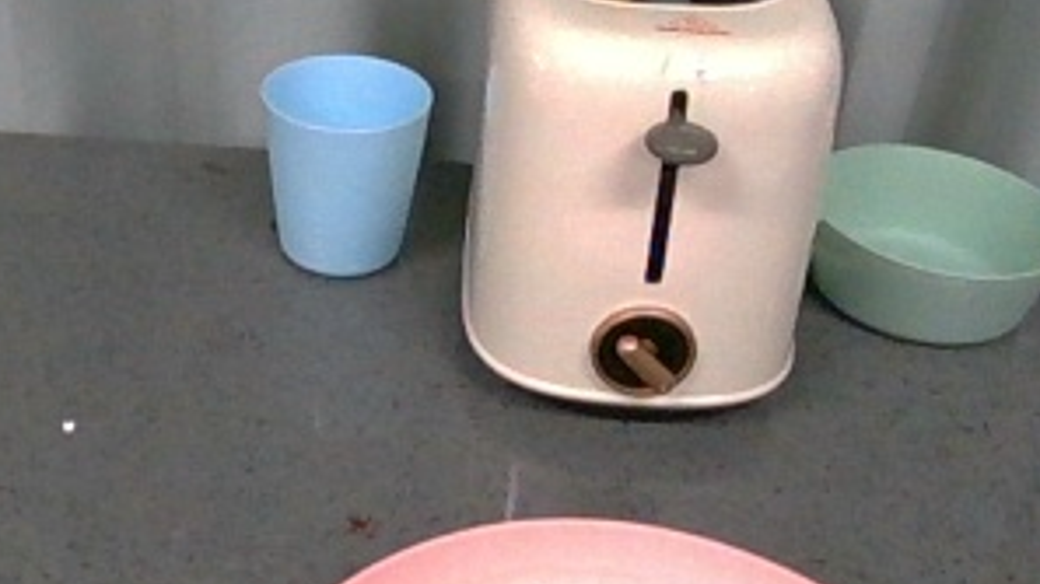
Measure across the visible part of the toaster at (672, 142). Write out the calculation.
Actual span ~ 12.8 cm
Edge pixels: (481, 123), (829, 159)
Span in the image = sqrt((829 - 481)**2 + (159 - 123)**2) = 350 px
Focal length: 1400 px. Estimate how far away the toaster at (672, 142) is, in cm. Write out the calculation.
Distance = focal length * actual span / span in the image = 1400 * 12.8 / 350 = 51.2 cm
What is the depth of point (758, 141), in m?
0.493
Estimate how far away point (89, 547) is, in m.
0.495
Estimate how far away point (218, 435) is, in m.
0.551
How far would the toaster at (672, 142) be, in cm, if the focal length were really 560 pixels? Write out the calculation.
Distance = focal length * actual span / span in the image = 560 * 12.8 / 350 = 20.5 cm
